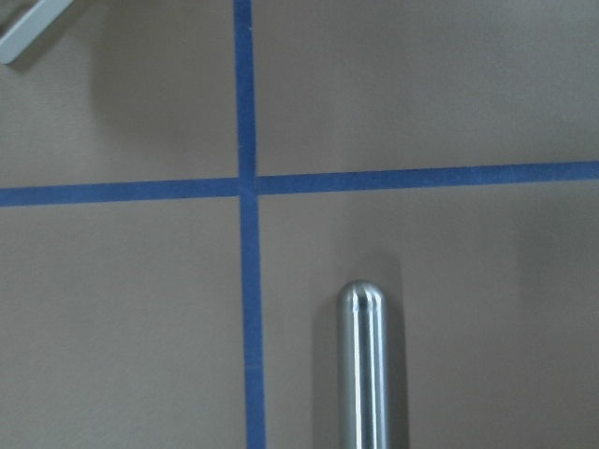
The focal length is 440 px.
- 3D dist the surface at <183, 292> to the surface at <435, 313> (mm): 130
- the surface at <435, 313> distance from lens (mm): 222
- depth of the surface at <422, 312> (mm): 223
- estimated depth of the surface at <181, 111> (mm): 229
- range the surface at <185, 354> to the surface at <422, 312> (mm): 123
- the surface at <185, 354> z-depth (mm): 223
- range to the surface at <127, 413> (mm): 222
